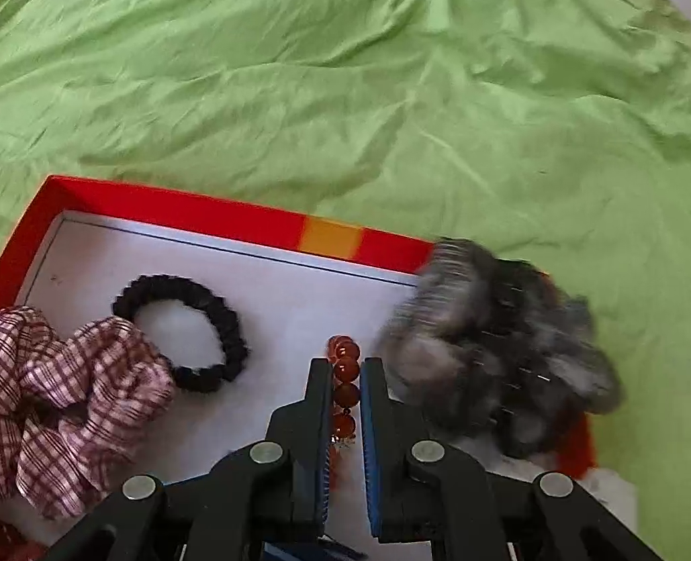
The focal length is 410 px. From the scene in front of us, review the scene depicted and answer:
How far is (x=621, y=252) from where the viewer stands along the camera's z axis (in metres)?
0.28

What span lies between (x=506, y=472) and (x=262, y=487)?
5.28 inches

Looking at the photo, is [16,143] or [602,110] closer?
[16,143]

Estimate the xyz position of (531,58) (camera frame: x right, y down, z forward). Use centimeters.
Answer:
(19.3, -22.8, 35.1)

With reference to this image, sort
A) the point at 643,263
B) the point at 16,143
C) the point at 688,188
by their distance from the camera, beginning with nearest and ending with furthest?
1. the point at 16,143
2. the point at 643,263
3. the point at 688,188

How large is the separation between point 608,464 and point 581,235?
17.0 centimetres

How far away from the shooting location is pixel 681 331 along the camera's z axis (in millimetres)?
254

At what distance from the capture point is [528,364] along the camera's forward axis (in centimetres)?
15.4

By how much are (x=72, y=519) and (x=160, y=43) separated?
302 millimetres

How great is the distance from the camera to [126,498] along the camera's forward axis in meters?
0.06

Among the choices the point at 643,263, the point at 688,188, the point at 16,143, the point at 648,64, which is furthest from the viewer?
the point at 688,188

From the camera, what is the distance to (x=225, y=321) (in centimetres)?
16.4

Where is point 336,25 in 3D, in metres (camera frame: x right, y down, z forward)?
(-0.008, -0.219, 0.308)

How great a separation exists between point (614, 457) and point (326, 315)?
0.602 ft

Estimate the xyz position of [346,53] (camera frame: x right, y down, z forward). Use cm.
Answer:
(0.1, -19.6, 31.8)

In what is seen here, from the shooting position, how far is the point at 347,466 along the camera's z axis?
0.15 metres

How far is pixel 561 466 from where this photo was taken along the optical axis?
0.17 m

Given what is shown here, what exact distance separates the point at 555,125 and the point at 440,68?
0.404 feet

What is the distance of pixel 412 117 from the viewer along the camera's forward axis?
302 mm

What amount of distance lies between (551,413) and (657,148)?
42.9 cm

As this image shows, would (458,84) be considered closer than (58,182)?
No

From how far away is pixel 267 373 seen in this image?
16.2cm

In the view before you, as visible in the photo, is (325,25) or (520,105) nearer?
(325,25)
